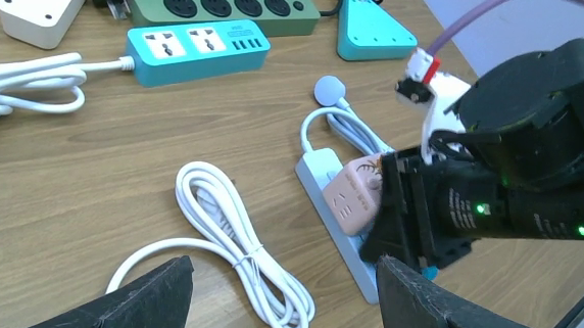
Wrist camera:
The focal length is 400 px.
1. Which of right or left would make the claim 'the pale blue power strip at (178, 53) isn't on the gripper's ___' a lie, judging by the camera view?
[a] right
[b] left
b
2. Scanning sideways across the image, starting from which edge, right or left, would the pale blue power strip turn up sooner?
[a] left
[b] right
a
